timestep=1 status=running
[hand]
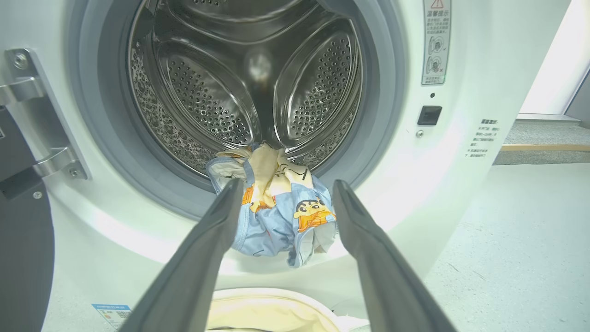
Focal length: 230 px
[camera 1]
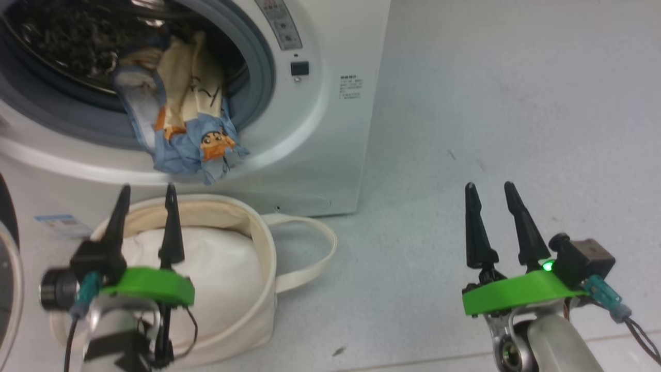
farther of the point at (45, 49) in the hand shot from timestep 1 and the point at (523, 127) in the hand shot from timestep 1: The point at (523, 127) in the hand shot from timestep 1.
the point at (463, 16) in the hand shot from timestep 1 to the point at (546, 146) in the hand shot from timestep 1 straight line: 1.453 meters.
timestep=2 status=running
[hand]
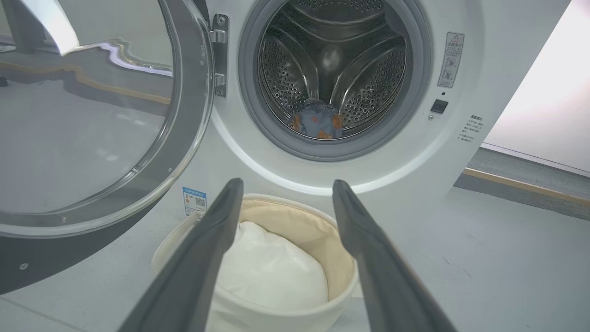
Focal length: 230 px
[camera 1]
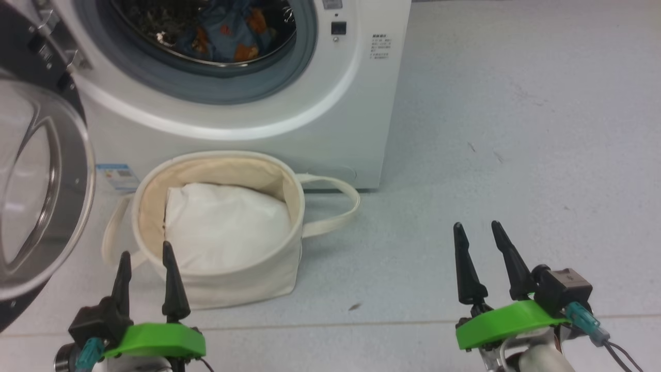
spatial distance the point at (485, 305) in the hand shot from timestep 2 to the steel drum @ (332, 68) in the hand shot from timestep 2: 0.835 meters.
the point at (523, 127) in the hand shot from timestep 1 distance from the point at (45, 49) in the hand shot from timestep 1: 1.832 meters.
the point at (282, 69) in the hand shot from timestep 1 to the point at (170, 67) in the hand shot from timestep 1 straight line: 0.260 meters.
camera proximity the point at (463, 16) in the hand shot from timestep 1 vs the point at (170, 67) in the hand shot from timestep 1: The point at (463, 16) in the hand shot from timestep 1.
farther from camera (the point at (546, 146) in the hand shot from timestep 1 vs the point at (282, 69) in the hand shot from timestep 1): The point at (546, 146) in the hand shot from timestep 1.
